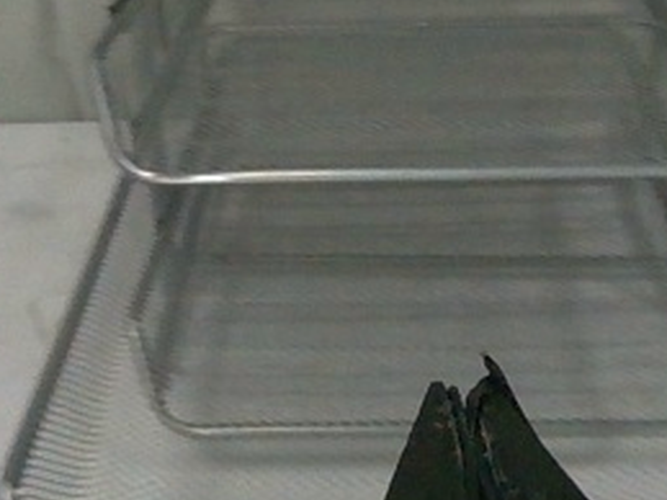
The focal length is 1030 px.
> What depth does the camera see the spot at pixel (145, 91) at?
43.3 cm.
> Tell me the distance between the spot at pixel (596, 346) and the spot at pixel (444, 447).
46.7 cm.
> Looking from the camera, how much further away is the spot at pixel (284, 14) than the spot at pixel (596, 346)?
15.8 cm.
